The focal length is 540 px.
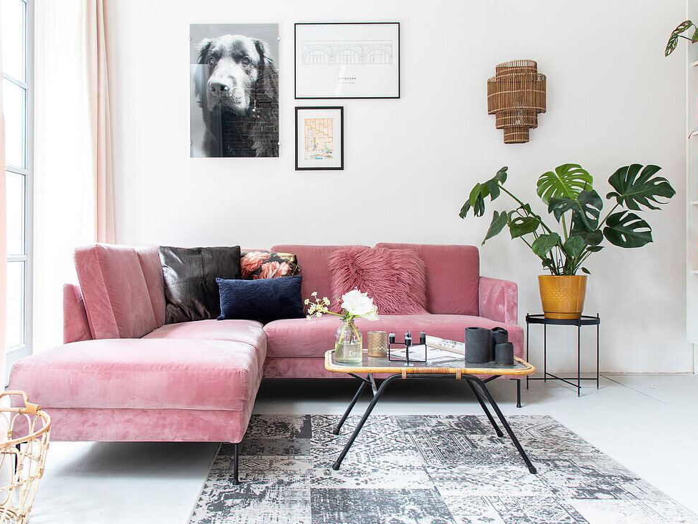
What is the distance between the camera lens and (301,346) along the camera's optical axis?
9.47 feet

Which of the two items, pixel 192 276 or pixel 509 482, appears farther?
pixel 192 276

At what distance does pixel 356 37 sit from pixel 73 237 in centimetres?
229

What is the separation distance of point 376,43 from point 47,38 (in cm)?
207

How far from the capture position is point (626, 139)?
3.80 m

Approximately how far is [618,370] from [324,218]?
7.68 feet

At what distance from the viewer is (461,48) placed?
3.81 m

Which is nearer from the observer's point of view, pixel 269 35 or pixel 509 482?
pixel 509 482

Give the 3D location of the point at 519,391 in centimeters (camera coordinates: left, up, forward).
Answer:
(-88, -67, 276)

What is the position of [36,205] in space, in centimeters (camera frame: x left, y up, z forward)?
(175, 32, 302)

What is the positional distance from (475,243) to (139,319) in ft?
7.60

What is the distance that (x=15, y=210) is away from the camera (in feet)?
9.87

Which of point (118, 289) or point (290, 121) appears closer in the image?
point (118, 289)

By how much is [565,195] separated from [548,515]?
2110 mm

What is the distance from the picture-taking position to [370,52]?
3786 mm

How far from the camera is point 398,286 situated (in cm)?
334

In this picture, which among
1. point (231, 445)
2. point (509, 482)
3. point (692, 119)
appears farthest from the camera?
point (692, 119)

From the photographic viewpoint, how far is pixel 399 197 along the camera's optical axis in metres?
3.82

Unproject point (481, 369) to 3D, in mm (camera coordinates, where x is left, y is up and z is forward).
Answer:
(-475, -387, 1919)

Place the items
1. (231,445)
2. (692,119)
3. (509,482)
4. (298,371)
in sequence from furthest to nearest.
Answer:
(692,119) > (298,371) > (231,445) > (509,482)

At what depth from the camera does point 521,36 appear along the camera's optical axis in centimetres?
379

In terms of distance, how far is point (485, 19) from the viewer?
380 centimetres

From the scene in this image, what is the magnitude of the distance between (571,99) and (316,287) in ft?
7.37
